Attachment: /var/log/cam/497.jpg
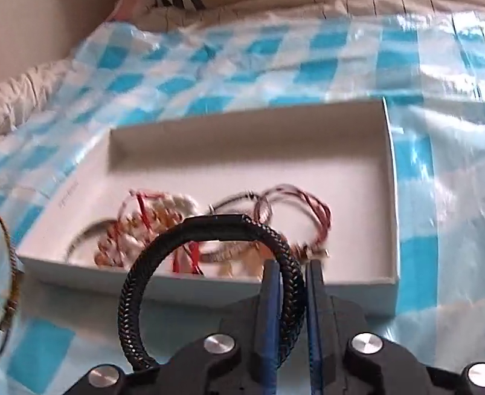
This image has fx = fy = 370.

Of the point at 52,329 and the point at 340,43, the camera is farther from the point at 340,43.
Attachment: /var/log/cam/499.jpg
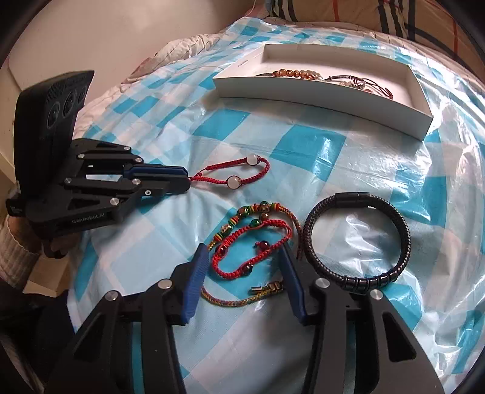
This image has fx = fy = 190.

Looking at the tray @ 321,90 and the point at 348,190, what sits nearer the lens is the point at 348,190.
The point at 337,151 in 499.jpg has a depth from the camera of 14.9 centimetres.
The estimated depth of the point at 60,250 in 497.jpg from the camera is 31.2 centimetres.
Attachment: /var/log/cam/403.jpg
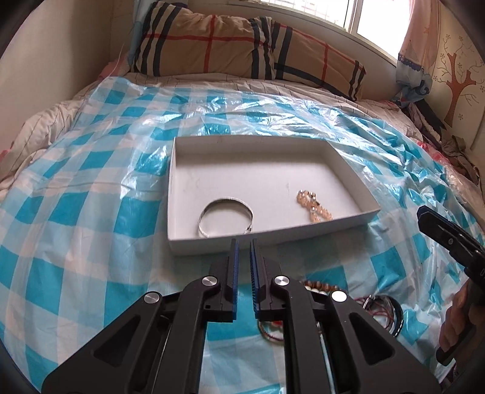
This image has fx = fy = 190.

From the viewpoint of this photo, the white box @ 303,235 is 20.4 centimetres away.
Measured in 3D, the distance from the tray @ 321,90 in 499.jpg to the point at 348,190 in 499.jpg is 11.8 centimetres.
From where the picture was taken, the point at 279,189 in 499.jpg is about 14.3 centimetres away.
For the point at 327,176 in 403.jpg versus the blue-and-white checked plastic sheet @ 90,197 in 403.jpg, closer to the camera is the blue-and-white checked plastic sheet @ 90,197 in 403.jpg.
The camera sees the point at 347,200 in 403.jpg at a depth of 27.9 centimetres.
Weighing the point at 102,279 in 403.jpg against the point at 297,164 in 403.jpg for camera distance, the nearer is the point at 102,279 in 403.jpg.
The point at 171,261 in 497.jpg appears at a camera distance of 26.2 centimetres.
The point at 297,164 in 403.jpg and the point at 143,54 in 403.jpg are 79.5 centimetres apart.
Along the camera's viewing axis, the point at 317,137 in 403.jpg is 41.3 centimetres out.
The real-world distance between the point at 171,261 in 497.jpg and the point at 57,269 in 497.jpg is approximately 9.2 centimetres.
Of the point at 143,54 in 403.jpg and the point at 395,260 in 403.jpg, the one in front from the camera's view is the point at 395,260 in 403.jpg.
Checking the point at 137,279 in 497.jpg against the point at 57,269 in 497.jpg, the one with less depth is the point at 137,279 in 497.jpg.
